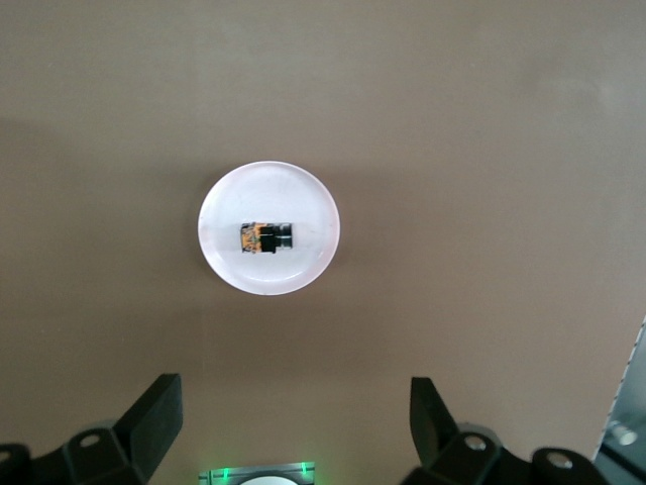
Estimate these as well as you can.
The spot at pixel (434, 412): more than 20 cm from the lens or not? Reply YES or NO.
NO

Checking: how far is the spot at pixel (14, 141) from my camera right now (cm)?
45.9 cm

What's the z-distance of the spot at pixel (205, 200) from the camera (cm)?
49.3 cm

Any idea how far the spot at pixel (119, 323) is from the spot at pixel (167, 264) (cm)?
11.5 cm

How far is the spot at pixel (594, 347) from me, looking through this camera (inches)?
27.1 in

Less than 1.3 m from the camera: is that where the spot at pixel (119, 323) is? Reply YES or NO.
YES

